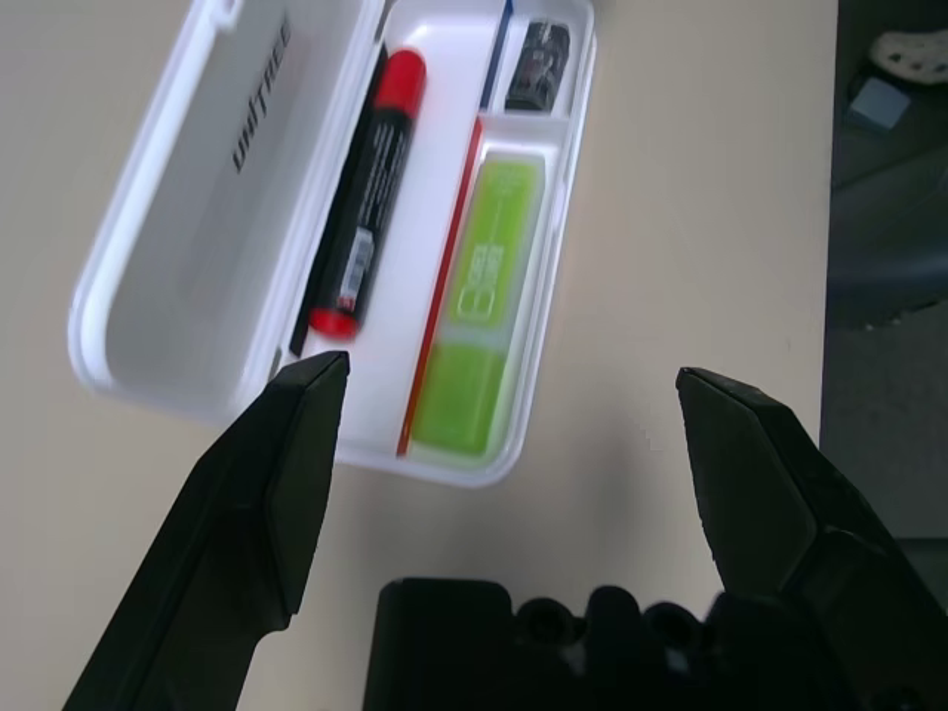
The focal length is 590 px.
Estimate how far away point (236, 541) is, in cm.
7.9
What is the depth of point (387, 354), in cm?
20.8
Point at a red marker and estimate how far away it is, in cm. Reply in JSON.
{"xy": [366, 200], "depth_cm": 21.6}
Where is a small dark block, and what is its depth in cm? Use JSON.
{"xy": [541, 70], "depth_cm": 22.7}
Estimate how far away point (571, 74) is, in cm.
23.3
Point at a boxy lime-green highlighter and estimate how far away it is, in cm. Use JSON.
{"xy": [485, 304], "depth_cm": 19.8}
